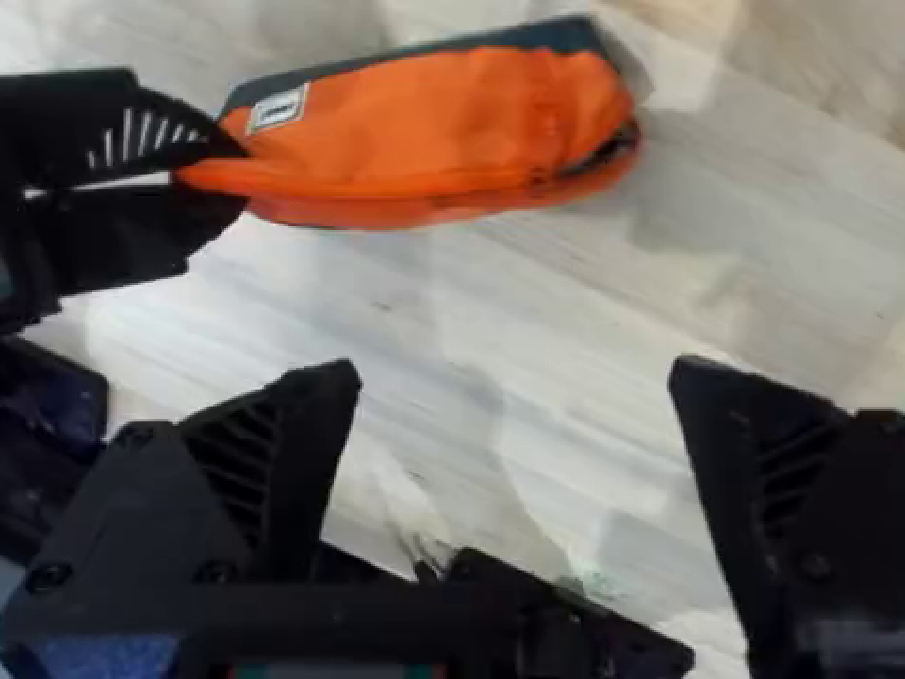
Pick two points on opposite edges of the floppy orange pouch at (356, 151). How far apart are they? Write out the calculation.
Actual span ≈ 20.0 cm
Edge pixels: (189, 184), (631, 97)
Apparent span = √((631 - 189)² + (184 - 97)²) = 450 px
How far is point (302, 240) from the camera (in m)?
0.425
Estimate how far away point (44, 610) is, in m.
0.102
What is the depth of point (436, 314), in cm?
43.0
